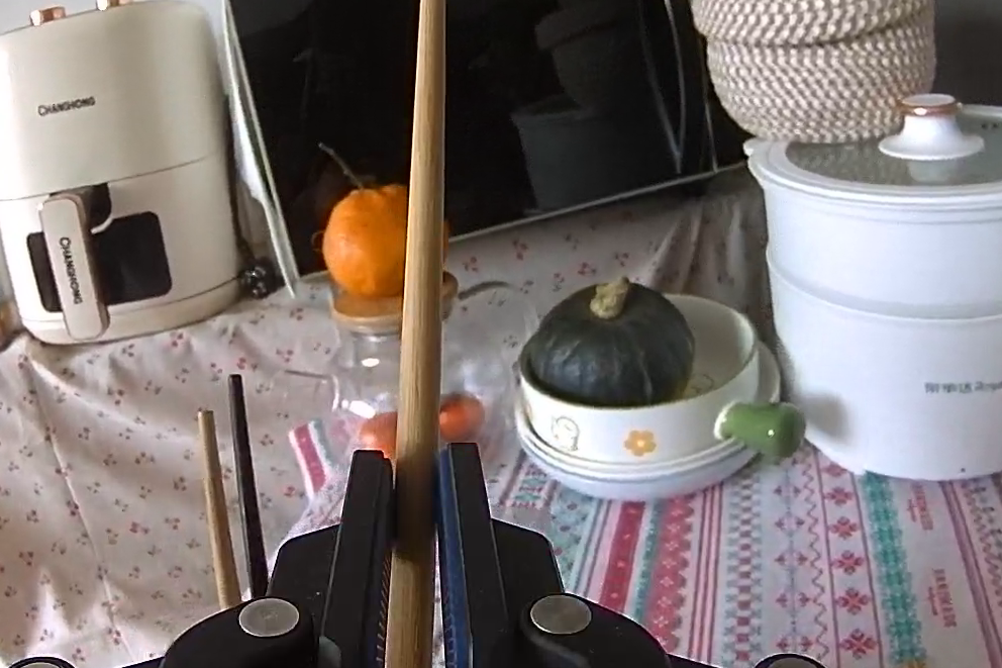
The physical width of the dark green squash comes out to 103 mm.
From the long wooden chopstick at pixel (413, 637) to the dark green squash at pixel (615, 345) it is 335 mm.
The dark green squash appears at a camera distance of 424 mm.
